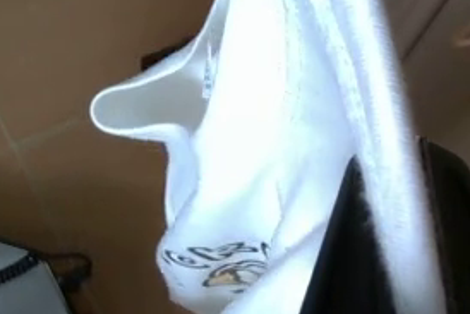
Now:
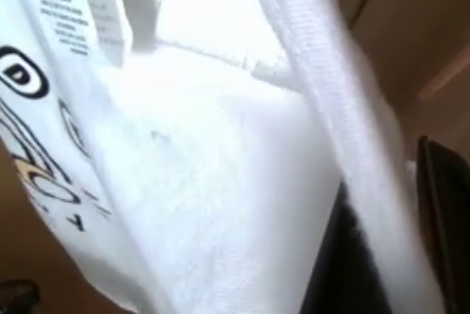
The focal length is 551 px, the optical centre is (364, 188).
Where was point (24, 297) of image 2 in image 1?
[77, 271]
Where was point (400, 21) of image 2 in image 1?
[465, 48]
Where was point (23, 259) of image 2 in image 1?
[78, 235]
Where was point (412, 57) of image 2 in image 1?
out of view
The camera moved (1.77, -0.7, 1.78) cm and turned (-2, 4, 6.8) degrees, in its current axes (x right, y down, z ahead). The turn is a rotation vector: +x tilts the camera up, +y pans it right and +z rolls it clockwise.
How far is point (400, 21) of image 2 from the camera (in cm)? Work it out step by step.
In image 1: (465, 48)
Lens distortion: small
Corrected for the turn = (465, 48) rotated by (2, -4, -6.8) degrees = (408, 20)
Disparity in x = 408 - 400 = 8 px, too small to triangulate
Depth ≈ 107.6 cm
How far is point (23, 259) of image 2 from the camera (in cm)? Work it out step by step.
In image 1: (78, 235)
Lens distortion: too large to triangulate
Depth ≈ 105.3 cm
